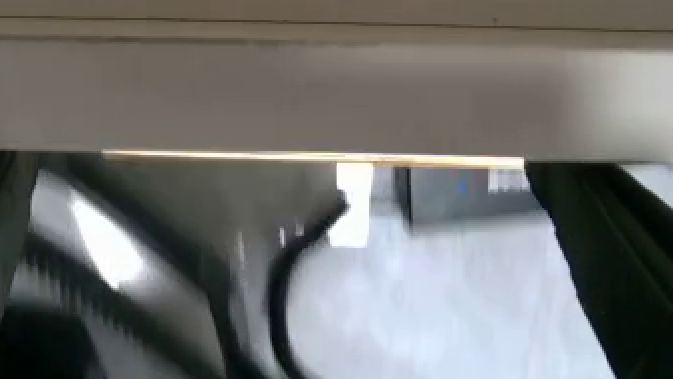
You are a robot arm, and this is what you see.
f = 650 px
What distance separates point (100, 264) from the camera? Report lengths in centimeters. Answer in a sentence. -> In camera coordinates, point (100, 264) has a depth of 43.4 cm.
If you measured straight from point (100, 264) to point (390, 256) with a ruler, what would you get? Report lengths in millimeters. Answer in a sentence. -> Between point (100, 264) and point (390, 256), the distance is 406 mm.
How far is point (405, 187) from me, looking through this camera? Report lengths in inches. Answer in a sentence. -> From the lens, point (405, 187) is about 28.9 in away.
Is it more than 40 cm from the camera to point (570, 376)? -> Yep.
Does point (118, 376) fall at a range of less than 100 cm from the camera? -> Yep.
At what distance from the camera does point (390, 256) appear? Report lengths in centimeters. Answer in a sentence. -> Point (390, 256) sits 77.3 cm from the camera.
